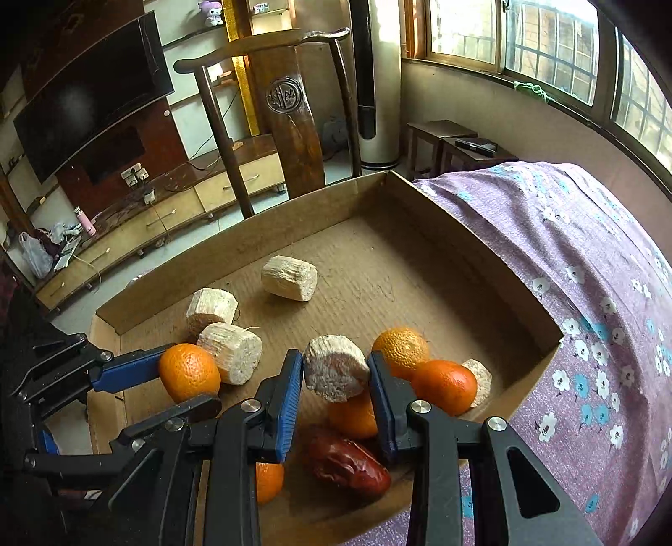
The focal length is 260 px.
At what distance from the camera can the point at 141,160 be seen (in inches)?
51.22

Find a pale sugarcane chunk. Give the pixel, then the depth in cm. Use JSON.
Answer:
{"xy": [334, 373], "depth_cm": 10.8}

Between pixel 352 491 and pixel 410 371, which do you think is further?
pixel 410 371

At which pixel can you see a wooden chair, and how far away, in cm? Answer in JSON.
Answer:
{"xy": [289, 114], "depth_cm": 54.5}

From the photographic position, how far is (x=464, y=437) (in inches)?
2.57

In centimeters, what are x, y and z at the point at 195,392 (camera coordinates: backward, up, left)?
(-10.3, -4.8, 6.5)

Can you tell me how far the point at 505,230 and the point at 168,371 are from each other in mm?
305

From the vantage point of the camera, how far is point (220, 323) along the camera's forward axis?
0.490ft

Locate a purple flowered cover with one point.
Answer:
(588, 273)

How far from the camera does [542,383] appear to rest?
0.137 metres

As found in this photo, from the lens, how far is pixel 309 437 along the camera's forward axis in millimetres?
130

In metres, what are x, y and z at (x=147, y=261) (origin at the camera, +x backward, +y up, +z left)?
(-1.390, 0.187, 1.228)

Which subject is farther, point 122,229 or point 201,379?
point 122,229

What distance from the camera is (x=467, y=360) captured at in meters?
0.137

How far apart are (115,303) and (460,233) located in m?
0.285

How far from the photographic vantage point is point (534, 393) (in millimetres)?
133

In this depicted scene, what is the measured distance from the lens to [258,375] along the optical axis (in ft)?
0.502

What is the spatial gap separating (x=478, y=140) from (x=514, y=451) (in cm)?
149.2

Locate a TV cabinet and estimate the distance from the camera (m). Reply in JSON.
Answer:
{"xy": [125, 227], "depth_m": 1.221}

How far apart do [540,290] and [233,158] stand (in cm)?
65.5

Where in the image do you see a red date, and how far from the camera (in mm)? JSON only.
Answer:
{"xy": [347, 461], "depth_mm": 101}

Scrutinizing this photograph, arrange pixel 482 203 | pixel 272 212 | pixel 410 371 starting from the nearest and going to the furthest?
pixel 410 371, pixel 272 212, pixel 482 203
